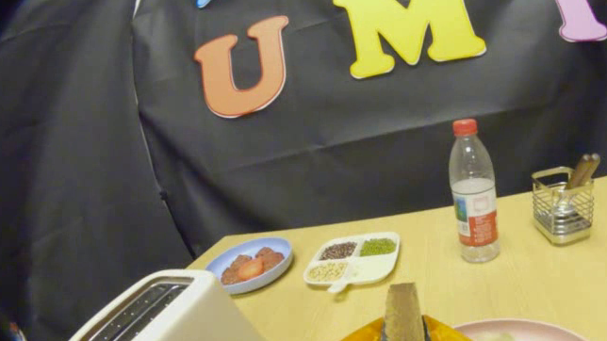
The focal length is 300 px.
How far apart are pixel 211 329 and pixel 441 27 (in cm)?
82.7

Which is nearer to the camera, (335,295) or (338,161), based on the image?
(335,295)

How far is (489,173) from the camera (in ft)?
1.171

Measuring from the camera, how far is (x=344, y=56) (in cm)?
75.6

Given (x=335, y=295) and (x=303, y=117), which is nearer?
(x=335, y=295)

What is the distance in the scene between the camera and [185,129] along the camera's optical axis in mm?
912

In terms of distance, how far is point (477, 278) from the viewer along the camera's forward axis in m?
0.352

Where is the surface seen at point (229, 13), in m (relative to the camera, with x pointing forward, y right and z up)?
(0.837, -0.296, 0.561)

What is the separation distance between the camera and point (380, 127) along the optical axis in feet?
2.484

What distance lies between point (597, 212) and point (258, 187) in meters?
0.851

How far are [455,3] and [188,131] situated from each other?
2.854ft

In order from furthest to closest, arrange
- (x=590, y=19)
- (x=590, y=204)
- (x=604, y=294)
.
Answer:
1. (x=590, y=19)
2. (x=590, y=204)
3. (x=604, y=294)

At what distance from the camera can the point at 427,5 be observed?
0.641m

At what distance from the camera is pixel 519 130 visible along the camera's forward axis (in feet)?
2.023

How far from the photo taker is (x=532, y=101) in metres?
0.584

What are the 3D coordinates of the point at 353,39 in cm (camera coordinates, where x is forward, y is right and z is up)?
(73.6, 10.5, 40.1)

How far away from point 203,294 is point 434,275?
34.2 centimetres

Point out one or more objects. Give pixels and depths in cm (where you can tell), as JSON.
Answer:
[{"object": "wire holder", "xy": [563, 207]}, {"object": "water bottle", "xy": [473, 193]}, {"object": "blue plate", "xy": [251, 264], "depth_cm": 58.9}]
